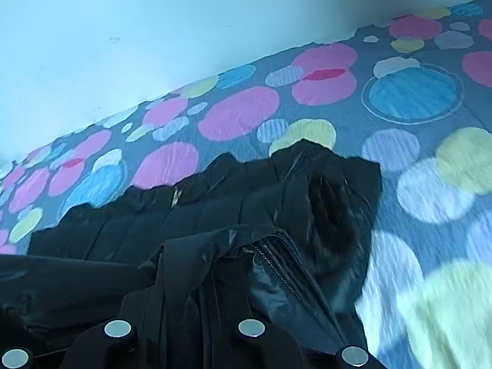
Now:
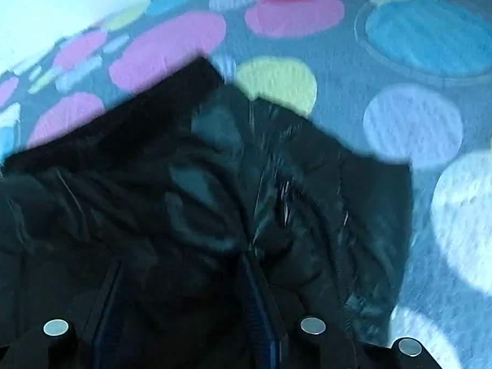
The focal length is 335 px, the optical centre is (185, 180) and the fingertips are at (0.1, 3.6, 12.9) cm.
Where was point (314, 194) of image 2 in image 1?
[331, 181]
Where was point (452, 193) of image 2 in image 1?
[409, 180]
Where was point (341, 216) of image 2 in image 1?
[344, 181]
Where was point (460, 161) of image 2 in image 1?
[415, 165]
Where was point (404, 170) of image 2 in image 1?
[376, 166]
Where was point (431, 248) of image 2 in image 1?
[395, 205]
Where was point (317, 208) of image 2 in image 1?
[333, 186]
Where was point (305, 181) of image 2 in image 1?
[327, 175]
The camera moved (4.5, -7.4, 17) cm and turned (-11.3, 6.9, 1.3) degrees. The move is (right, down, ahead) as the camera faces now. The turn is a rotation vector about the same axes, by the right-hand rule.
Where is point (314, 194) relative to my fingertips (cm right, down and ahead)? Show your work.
In image 1: (331, 181)
Lens distortion: large, but it has little effect on this depth
Without the rotation = (331, 181) rotated by (11.3, -6.9, -1.3) degrees = (287, 113)
Parallax in y = 113 − 194 = -81 px
Pixels from centre = 113 − 180 = -67 px
Depth = (focal length × move down − pixels from centre × move ahead) ÷ parallax = (335 × (-7.4) − (-67) × 17) ÷ (-81) = (-2479 − (-1139)) ÷ (-81) = -1340 ÷ (-81) = 16.5 cm
Right of the camera ≈ 6.7 cm
Down from the camera ≈ 0.8 cm
Offset = (right, down, depth) − fingertips = (6.7, 0.8, 16.5) − (0.1, 3.6, 12.9) = (6.6, -2.8, 3.6) cm
Would the fingertips close on that exact spot? no
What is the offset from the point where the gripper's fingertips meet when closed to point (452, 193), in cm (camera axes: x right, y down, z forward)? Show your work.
In image 1: (409, 180)
Lens distortion: large, but it has little effect on this depth
Without the rotation = (409, 180) rotated by (11.3, -6.9, -1.3) degrees = (358, 111)
Parallax in x = 358 − 452 = -94 px
Pixels from centre = 358 − 185 = 173 px
Depth = (focal length × move right − pixels from centre × move ahead) ÷ parallax = (335 × 4.5 − 173 × 17) ÷ (-94) = (1507.5 − 2941) ÷ (-94) = -1433.5 ÷ (-94) = 15.2 cm
Right of the camera ≈ 15.9 cm
Down from the camera ≈ 0.8 cm
Offset = (right, down, depth) − fingertips = (15.9, 0.8, 15.2) − (0.1, 3.6, 12.9) = (15.8, -2.8, 2.3) cm
Would the fingertips close on that exact spot? no
